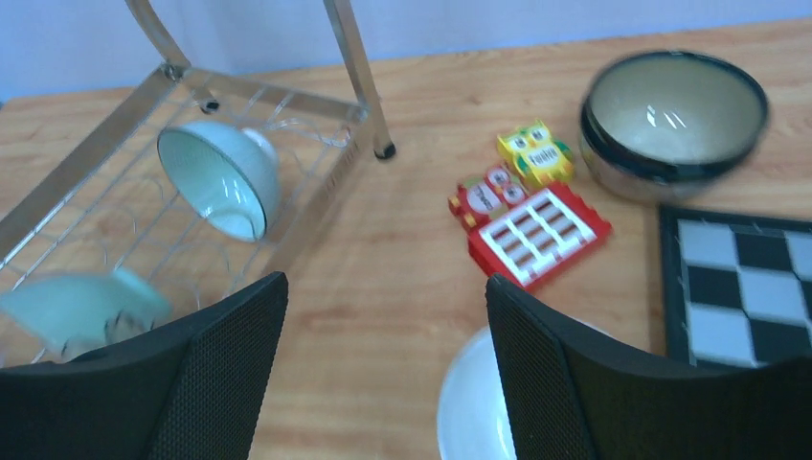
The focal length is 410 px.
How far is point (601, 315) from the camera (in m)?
0.322
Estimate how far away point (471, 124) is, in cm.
44.7
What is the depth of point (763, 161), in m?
0.365
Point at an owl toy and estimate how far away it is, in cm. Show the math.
Location: (536, 155)
Edges: (510, 168), (565, 145)
Size in the image = √((565 − 510)² + (168 − 145)²) = 60 px
Physical size ≈ 5.7 cm
Distance from the camera = focal length × physical size / size in the image = 410 × 5.7 / 60 = 39.0 cm
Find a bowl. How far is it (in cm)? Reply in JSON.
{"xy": [675, 107], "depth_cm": 32.1}
